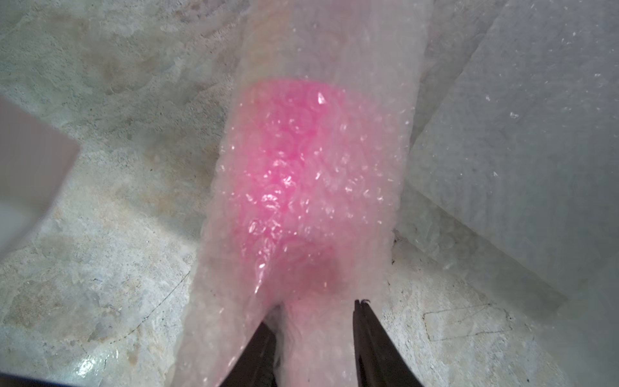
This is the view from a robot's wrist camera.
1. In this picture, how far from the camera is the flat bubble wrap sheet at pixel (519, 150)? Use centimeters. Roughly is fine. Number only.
15
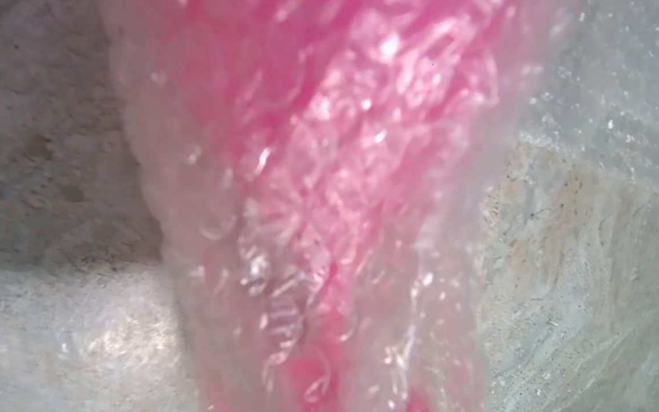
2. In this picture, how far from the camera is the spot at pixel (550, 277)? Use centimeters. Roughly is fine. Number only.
23
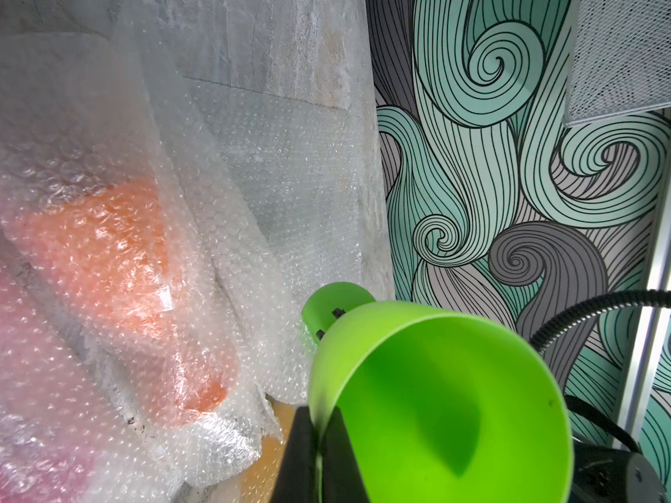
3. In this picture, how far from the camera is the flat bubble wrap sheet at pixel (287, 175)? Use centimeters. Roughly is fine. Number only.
36
